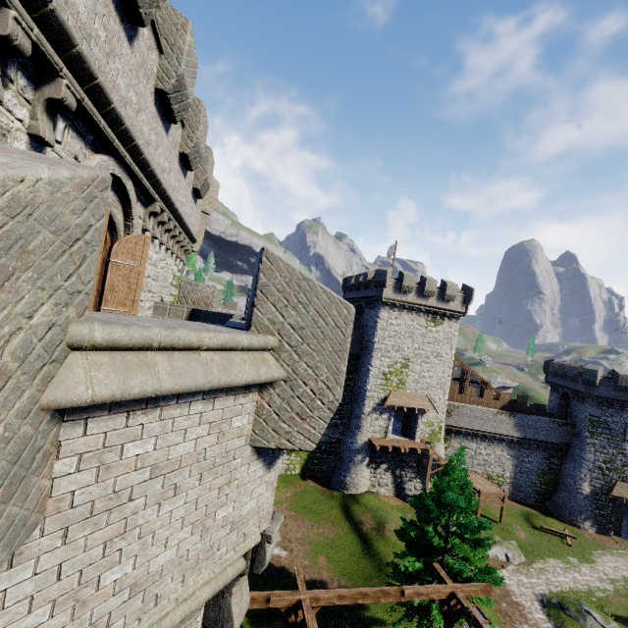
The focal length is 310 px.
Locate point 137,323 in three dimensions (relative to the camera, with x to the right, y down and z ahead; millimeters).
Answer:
(-1363, 72, 2430)

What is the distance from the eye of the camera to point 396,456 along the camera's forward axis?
33.4 meters

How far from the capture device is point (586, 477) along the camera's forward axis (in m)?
34.0

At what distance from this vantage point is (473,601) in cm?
1195

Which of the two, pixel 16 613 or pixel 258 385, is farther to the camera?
pixel 258 385

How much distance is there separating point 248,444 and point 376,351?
1167 inches

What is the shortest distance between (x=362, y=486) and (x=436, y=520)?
17691 mm

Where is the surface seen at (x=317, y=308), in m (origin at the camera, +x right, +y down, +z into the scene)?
(0.04, -0.06, 3.71)

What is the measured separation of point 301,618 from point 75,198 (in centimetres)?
1441

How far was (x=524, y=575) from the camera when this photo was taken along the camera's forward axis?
25.0 m

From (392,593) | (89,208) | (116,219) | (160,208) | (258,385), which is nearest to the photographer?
(89,208)

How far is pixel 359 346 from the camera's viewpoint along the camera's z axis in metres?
34.4

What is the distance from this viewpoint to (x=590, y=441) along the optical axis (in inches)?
1346

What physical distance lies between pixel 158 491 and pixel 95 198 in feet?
7.56

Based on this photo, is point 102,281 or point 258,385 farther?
point 102,281

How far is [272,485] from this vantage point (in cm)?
404

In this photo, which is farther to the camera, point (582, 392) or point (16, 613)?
point (582, 392)

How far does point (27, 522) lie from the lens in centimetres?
179

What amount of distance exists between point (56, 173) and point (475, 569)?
2103 cm

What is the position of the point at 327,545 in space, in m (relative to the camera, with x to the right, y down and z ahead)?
(1.04, 18.10, 24.59)

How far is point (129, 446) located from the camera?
93.3 inches

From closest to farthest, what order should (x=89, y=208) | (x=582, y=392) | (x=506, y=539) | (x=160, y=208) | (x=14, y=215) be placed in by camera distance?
1. (x=14, y=215)
2. (x=89, y=208)
3. (x=160, y=208)
4. (x=506, y=539)
5. (x=582, y=392)

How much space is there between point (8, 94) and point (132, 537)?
16.5 feet
